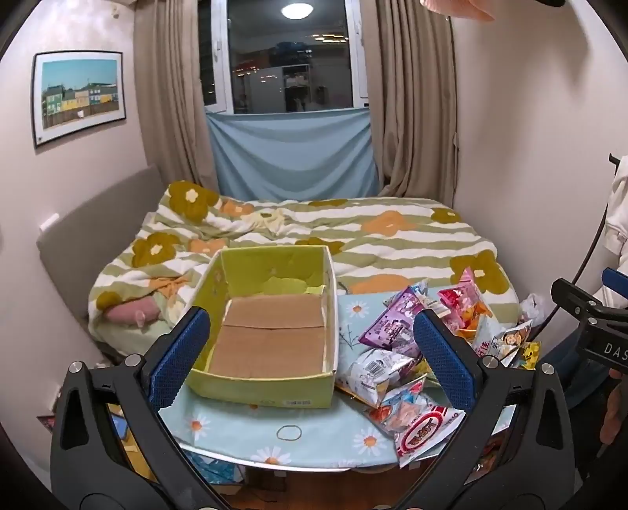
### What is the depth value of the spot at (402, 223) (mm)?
The camera is 1190 millimeters from the spot at (402, 223).

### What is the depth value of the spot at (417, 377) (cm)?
The depth is 31.9 centimeters.

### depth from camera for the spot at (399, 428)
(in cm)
24.1 centimeters.

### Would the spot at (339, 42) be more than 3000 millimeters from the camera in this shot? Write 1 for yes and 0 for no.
0

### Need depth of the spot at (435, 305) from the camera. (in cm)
The camera is 42.3 centimeters from the spot at (435, 305).

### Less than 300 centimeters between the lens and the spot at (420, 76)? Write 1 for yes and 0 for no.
1

